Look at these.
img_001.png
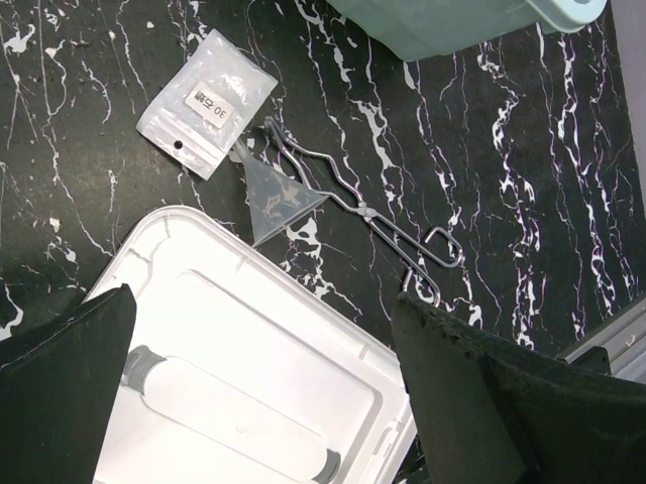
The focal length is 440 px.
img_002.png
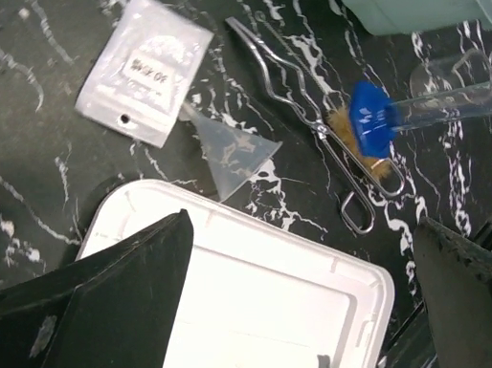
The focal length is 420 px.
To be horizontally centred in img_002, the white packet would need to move right.
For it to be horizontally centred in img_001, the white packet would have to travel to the right.
